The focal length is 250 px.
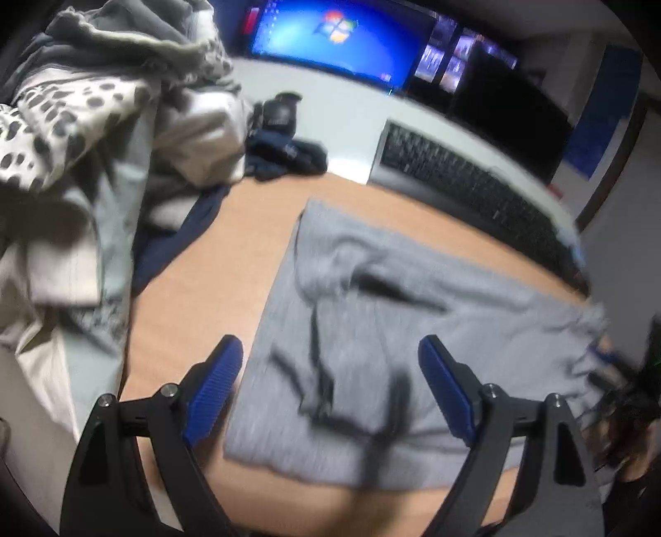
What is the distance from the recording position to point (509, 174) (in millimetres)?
479

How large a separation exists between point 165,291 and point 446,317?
0.252 meters

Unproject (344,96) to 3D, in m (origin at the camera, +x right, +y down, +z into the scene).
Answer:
(0.033, -0.395, 0.467)

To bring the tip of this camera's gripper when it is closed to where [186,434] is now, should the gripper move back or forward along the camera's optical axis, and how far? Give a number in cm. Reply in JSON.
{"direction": "back", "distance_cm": 7.7}

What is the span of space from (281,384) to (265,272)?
9.4 centimetres

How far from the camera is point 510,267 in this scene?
320mm

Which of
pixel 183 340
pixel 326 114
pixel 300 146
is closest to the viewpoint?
pixel 183 340

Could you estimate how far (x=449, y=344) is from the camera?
0.669ft

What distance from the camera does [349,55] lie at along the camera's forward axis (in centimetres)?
55.4

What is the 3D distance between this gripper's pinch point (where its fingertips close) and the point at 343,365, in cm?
5.0

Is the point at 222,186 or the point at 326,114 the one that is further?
the point at 326,114

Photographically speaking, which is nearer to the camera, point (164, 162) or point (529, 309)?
point (164, 162)

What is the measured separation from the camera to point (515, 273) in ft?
1.035

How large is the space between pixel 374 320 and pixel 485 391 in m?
0.137

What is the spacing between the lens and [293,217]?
0.258 m

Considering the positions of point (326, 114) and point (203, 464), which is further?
point (326, 114)

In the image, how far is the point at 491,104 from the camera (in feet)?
1.819

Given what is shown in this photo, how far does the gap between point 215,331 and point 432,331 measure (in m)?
0.180

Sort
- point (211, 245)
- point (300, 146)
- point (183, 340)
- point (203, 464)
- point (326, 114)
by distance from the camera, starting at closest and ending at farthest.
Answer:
1. point (203, 464)
2. point (183, 340)
3. point (211, 245)
4. point (300, 146)
5. point (326, 114)

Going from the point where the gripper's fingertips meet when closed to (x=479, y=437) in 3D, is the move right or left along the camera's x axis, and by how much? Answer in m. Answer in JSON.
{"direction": "right", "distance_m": 0.042}

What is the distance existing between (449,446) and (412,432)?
0.127 ft

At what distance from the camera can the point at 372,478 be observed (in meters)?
0.129

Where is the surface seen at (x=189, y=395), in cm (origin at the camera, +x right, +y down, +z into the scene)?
(-4.7, 4.1, 6.7)

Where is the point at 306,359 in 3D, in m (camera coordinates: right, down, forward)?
(-0.016, 0.060, 0.170)

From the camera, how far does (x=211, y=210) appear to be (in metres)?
0.224

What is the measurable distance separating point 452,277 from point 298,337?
18.7 cm

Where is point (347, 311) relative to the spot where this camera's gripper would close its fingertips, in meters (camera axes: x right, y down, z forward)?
(0.014, -0.003, 0.071)
